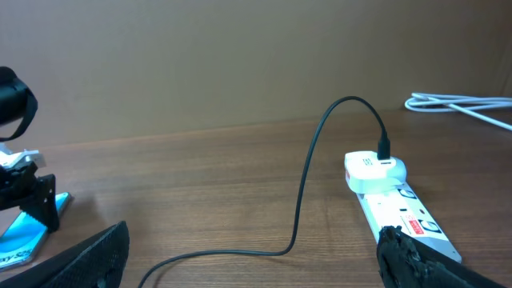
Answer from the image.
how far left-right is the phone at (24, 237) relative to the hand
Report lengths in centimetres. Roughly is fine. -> 33 cm left.
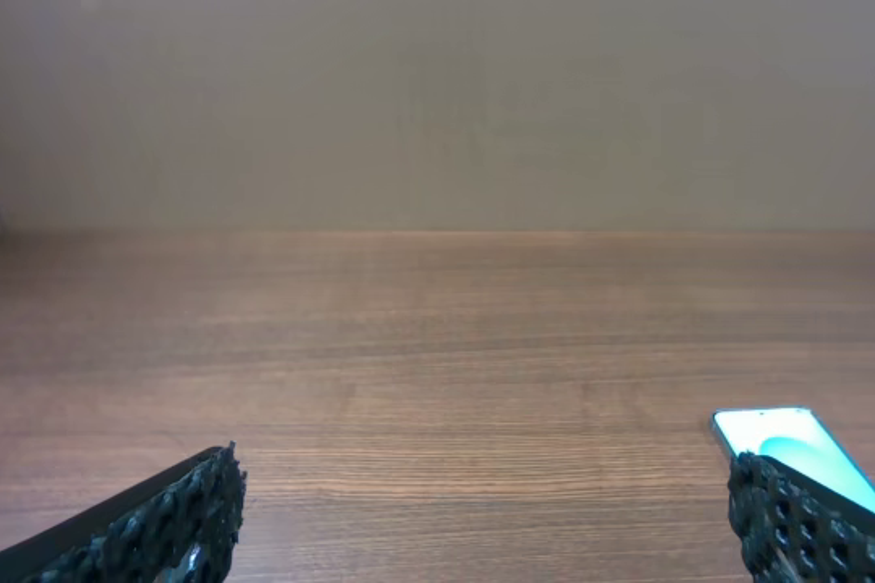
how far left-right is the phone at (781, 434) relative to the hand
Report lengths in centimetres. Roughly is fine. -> 18 cm right.
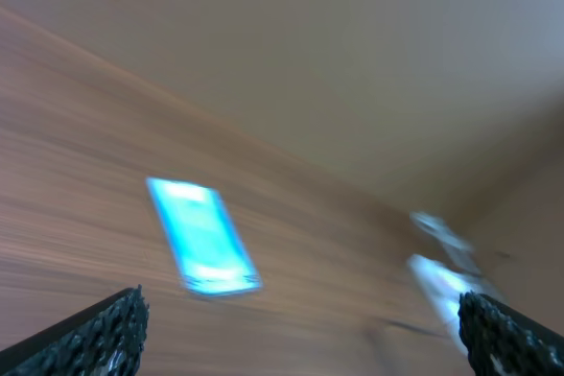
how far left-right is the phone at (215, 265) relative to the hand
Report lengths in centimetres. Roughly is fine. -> 9 cm left.
